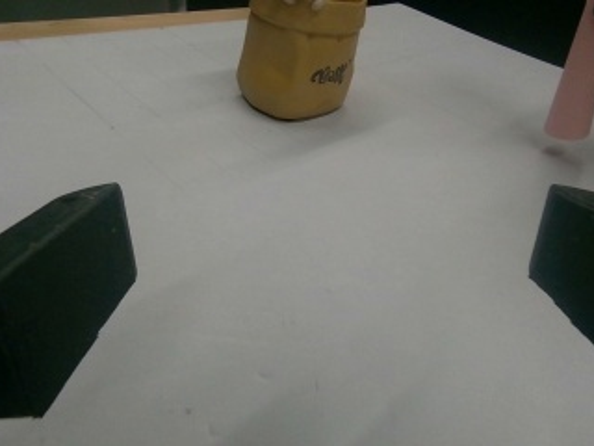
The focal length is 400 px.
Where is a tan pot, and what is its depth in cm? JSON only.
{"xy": [303, 56], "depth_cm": 25.4}
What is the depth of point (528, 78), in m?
0.458
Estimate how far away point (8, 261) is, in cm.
5.5
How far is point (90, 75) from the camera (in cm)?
28.9
